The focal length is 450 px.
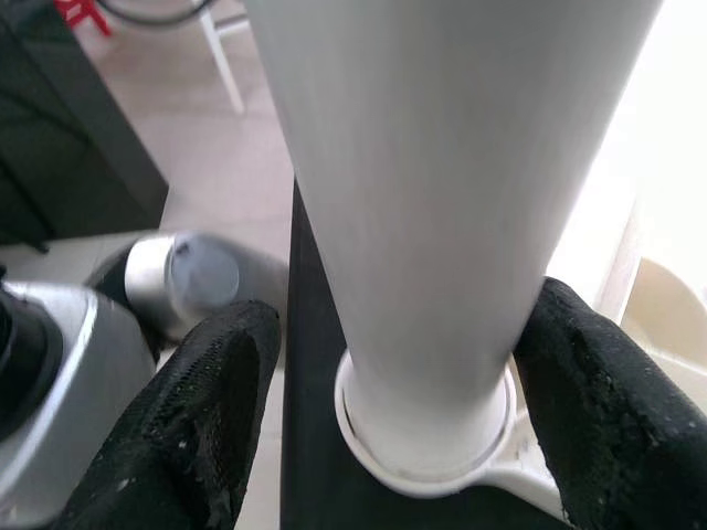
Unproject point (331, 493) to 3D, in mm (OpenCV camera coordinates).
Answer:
(-7, 77, 149)

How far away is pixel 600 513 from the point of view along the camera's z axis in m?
0.064

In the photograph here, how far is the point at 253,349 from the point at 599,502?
0.196ft

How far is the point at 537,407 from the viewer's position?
0.080 meters

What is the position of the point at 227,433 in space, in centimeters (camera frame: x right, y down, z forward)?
(-2.0, 2.8, 7.2)

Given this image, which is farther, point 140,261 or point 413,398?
point 140,261

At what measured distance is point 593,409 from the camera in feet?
0.214

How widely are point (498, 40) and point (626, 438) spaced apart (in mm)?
53

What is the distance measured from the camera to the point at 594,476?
2.54 inches

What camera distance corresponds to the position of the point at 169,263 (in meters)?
0.332

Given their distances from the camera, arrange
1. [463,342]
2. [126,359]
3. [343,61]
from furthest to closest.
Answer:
[126,359] → [463,342] → [343,61]

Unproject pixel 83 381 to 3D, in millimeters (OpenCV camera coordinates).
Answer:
(-152, 68, 252)

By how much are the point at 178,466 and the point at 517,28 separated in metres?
0.069

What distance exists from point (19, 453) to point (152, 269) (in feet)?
0.453

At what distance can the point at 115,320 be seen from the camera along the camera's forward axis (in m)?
0.283

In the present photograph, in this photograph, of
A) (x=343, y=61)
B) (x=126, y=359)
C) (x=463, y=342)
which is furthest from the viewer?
(x=126, y=359)

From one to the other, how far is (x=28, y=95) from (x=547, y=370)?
40.79 inches

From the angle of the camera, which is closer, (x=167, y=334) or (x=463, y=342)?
(x=463, y=342)

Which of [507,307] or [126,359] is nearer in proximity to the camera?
[507,307]

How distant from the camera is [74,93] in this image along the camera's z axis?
855 mm

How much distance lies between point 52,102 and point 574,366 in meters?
1.018

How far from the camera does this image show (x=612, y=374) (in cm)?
6.3

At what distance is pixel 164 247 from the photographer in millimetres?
337
